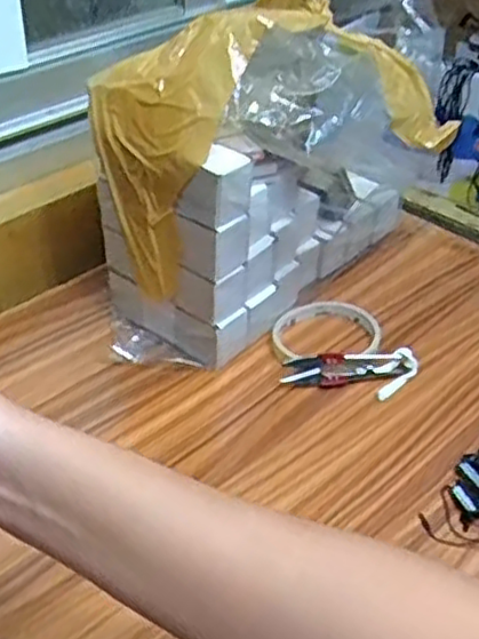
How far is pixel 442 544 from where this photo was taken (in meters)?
0.512

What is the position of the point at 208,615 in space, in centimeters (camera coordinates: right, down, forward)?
(-1.2, 11.4, 30.2)

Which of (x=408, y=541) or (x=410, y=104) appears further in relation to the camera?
(x=410, y=104)

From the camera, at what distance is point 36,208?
691 mm

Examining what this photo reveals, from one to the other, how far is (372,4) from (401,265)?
245 mm

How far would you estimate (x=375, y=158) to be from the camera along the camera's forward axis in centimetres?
74.5

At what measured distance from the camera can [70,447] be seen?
31.5 centimetres

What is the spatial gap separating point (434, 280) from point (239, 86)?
315mm

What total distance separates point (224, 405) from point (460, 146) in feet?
1.244

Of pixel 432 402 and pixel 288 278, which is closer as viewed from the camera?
pixel 432 402

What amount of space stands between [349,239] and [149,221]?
225 millimetres

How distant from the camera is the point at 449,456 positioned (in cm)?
56.6

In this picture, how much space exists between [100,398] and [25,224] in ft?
0.614

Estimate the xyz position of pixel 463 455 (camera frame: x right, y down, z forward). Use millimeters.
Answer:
(158, 96, 567)

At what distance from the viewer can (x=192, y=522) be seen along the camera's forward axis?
0.310 meters

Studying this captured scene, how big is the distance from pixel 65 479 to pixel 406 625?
5.52 inches

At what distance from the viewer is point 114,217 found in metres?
0.611

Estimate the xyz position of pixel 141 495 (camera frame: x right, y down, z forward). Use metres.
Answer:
(-0.039, 0.070, 0.311)

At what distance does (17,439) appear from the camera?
31.1 centimetres

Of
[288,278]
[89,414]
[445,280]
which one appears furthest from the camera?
[445,280]

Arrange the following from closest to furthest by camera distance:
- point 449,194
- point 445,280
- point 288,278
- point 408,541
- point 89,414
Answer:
1. point 408,541
2. point 89,414
3. point 288,278
4. point 445,280
5. point 449,194

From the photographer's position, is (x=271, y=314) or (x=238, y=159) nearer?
(x=238, y=159)

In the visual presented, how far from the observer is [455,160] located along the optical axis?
0.800 meters
